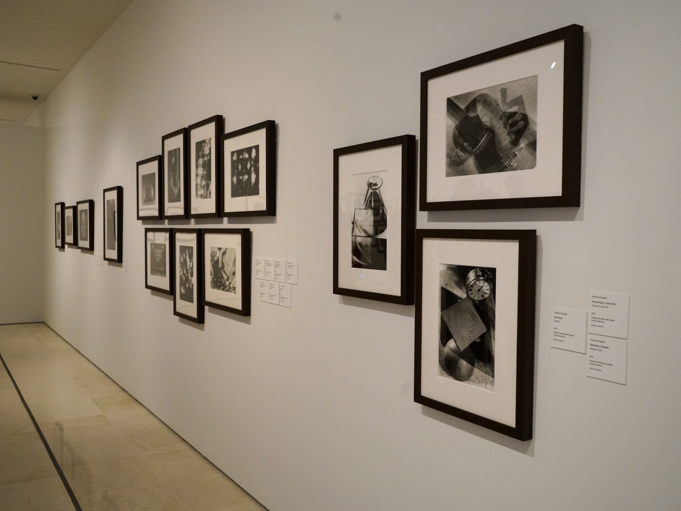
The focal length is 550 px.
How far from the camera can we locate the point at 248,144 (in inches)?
120

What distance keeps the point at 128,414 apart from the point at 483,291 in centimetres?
380

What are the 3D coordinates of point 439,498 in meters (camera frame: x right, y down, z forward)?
(0.34, 0.84, 1.92)

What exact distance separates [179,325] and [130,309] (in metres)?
1.25

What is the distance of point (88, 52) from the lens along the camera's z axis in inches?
250

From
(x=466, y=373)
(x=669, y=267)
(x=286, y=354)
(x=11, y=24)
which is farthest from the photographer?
(x=11, y=24)

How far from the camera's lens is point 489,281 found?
5.59 feet

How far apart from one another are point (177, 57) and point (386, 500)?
11.0 feet

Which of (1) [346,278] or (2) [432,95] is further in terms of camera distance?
(1) [346,278]

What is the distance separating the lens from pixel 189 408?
153 inches

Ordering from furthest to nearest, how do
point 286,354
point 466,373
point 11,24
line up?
point 11,24, point 286,354, point 466,373

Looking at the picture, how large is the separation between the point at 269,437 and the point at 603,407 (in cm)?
194

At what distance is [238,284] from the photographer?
319 cm

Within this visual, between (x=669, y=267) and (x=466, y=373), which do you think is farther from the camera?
(x=466, y=373)

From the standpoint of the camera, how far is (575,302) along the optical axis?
59.8 inches

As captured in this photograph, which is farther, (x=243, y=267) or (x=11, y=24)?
(x=11, y=24)

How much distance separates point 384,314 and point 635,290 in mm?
981

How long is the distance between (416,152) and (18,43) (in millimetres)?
5905

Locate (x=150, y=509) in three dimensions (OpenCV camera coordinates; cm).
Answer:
(-103, 137, 298)

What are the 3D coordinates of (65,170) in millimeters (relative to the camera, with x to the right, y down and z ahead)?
(-3839, -1182, 7697)

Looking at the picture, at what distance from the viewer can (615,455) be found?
55.8 inches

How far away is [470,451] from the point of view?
1.82 m

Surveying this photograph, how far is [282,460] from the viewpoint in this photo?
9.31 feet
